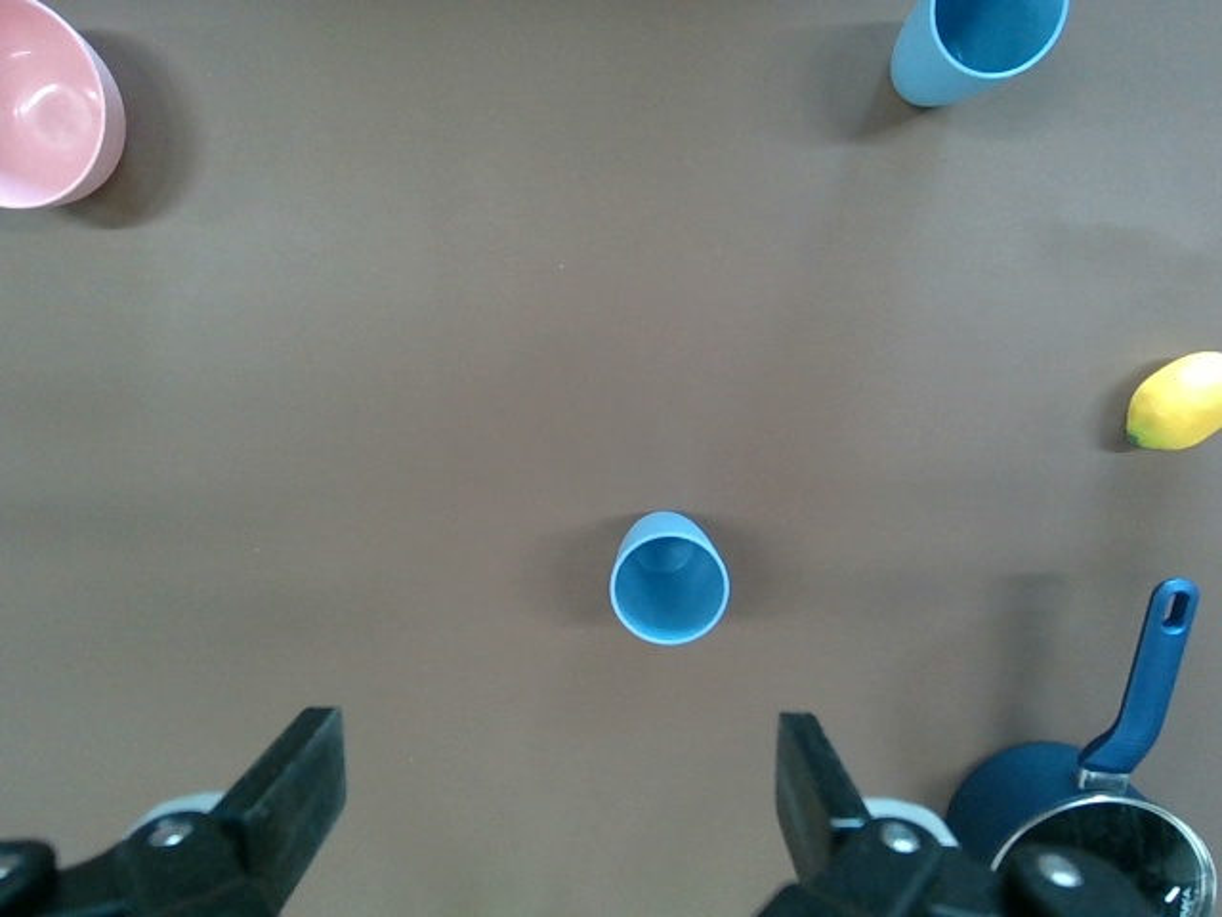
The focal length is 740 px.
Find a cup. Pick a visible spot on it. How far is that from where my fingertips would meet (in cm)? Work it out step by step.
Where the fingertips would meet: at (566, 730), depth ≈ 16.4 cm
Cup: at (969, 29), depth ≈ 51.0 cm
Forward = object depth - fingertip depth = 51.0 - 16.4 = 34.6 cm
Right of the fingertips ≈ 25.7 cm
Down from the fingertips ≈ -36.1 cm
Distance = sqrt(forward^2 + right^2 + down^2) = sqrt(34.6^2 + 25.7^2 + (-36.1)^2) = 56.2 cm
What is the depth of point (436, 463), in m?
0.582
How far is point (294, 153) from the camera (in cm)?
54.1
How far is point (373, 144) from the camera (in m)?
0.539
